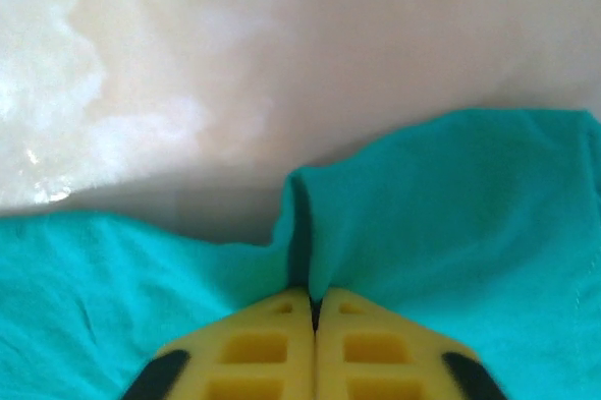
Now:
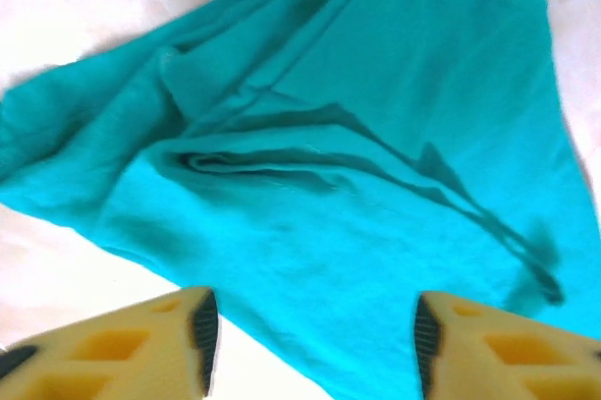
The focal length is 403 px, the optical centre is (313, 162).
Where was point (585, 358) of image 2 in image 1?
on the gripper
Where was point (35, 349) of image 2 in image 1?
on the gripper
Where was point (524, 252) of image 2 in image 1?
out of view
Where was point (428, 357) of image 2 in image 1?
on the gripper
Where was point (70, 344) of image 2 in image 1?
on the gripper
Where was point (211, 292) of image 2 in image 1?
on the gripper
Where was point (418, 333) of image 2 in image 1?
on the gripper
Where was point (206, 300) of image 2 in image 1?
on the gripper
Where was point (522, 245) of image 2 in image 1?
out of view
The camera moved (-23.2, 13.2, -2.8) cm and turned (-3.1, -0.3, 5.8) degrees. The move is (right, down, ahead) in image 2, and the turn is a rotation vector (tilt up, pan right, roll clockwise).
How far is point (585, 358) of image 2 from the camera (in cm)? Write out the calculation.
Match in image 1: it moves with the camera, so can't triangulate
Estimated depth ≈ 6.2 cm
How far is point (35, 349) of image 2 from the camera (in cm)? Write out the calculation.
Match in image 1: it moves with the camera, so can't triangulate
Estimated depth ≈ 6.3 cm
